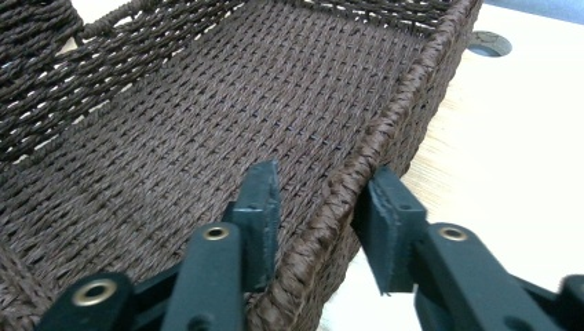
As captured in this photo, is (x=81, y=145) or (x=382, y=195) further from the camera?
(x=81, y=145)

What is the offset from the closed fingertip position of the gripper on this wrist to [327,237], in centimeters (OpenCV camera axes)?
(0.1, 1.3, -3.4)

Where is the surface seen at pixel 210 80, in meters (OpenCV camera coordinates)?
(-0.076, -0.079, 0.280)

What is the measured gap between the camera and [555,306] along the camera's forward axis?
0.058m

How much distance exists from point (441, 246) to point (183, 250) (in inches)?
6.19

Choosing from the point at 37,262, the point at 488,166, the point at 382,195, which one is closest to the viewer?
the point at 382,195

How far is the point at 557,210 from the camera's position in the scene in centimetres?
20.4

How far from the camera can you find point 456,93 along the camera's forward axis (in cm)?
27.4

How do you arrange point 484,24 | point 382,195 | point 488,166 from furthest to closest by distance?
1. point 484,24
2. point 488,166
3. point 382,195

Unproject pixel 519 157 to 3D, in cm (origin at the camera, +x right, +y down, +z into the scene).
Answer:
(17.8, -0.6, 23.1)

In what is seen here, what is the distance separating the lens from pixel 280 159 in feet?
0.721

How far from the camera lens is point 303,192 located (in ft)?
0.662

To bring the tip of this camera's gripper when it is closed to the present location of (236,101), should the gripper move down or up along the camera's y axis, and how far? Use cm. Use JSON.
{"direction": "up", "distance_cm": 6.2}

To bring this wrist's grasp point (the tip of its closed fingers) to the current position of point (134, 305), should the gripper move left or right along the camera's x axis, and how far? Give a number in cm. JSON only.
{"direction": "left", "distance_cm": 3.9}

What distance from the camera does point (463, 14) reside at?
0.539 ft

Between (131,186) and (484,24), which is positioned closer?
(131,186)

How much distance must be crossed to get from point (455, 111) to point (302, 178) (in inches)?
6.18

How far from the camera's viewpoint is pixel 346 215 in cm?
8.4

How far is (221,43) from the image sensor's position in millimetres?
315

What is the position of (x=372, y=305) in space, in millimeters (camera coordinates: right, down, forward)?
(48, 82, 175)

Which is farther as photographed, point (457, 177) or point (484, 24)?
point (484, 24)

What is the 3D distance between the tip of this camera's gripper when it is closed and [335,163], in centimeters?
10.3

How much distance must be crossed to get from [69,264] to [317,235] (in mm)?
183

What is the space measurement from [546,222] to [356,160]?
191 millimetres

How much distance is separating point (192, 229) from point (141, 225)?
0.117 ft

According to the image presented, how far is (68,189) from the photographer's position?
0.718 ft

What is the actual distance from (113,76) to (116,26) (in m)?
0.042
